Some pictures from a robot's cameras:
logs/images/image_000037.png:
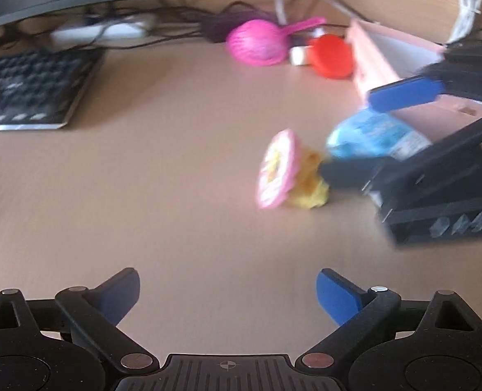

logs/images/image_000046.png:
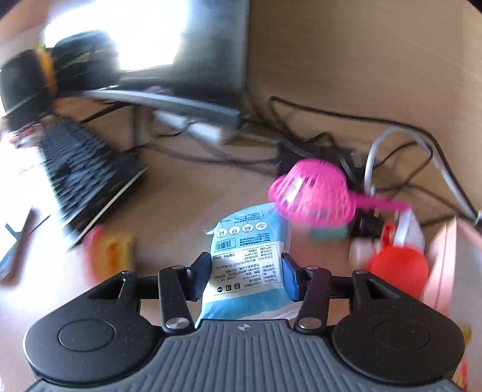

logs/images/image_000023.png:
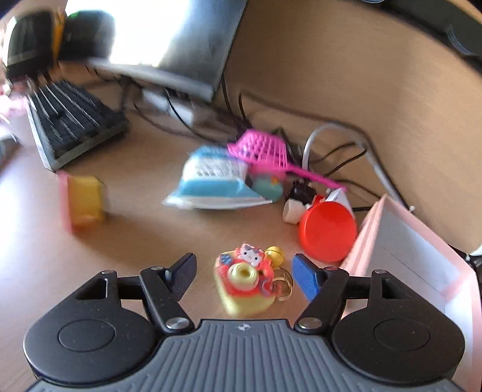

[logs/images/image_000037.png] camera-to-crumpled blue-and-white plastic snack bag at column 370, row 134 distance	23.7 cm
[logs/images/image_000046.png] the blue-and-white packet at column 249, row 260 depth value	12.3 cm
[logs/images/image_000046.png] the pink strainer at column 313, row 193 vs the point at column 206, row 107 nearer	the pink strainer at column 313, row 193
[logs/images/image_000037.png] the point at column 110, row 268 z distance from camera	18.7 cm
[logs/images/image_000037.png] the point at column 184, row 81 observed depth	33.9 cm
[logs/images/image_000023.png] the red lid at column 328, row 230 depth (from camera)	21.6 cm
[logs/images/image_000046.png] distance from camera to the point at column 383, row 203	19.4 cm
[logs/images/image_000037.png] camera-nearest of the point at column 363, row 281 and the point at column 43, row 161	the point at column 363, row 281
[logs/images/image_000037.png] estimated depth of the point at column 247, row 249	20.7 cm
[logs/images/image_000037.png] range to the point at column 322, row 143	28.5 cm
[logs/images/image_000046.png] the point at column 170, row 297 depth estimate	6.8 cm
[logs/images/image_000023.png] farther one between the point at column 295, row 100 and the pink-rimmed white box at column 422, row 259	the point at column 295, row 100
